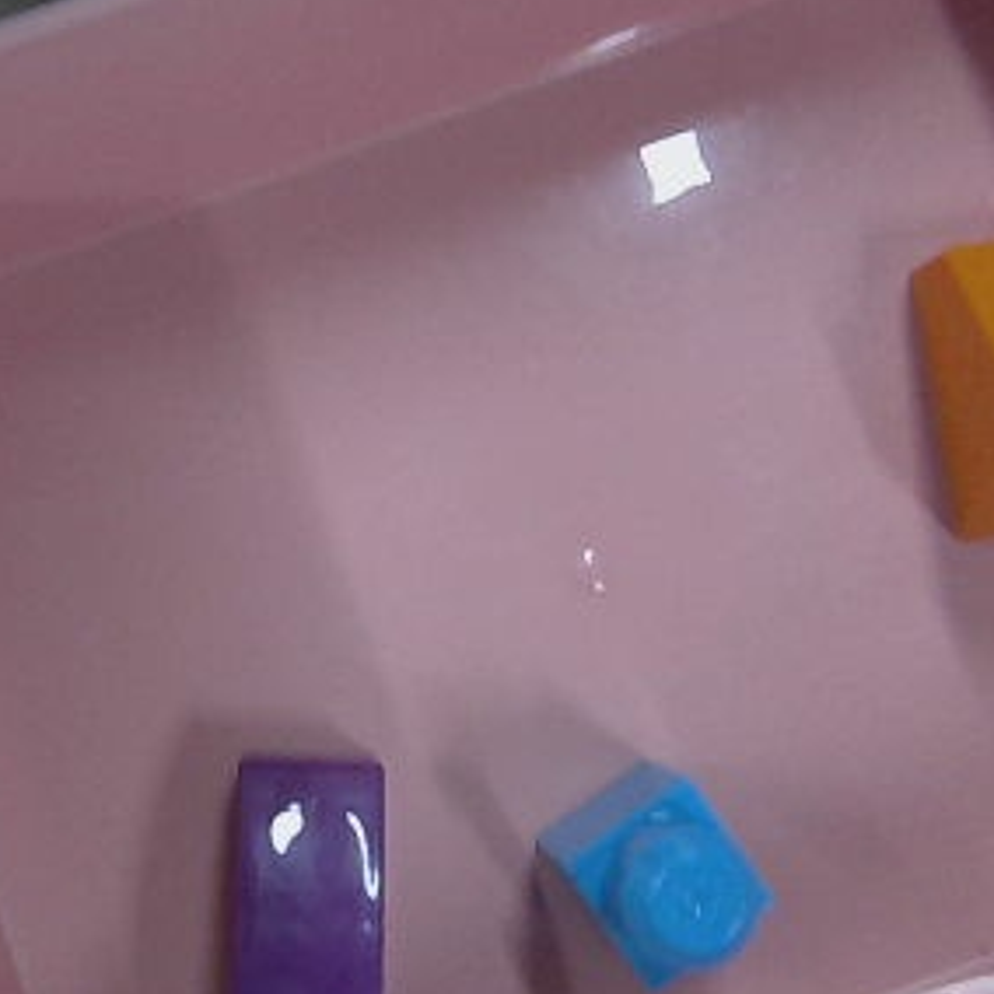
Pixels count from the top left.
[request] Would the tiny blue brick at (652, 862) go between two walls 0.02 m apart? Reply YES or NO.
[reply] NO.
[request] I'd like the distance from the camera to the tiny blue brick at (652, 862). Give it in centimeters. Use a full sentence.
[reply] From where the picture was taken, the tiny blue brick at (652, 862) is about 31.5 cm away.
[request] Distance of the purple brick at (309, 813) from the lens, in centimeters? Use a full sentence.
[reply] The purple brick at (309, 813) appears at a camera distance of 35.0 cm.
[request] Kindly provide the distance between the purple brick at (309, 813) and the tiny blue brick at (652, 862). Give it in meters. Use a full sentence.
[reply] The segment joining the purple brick at (309, 813) and the tiny blue brick at (652, 862) has a length of 0.075 m.
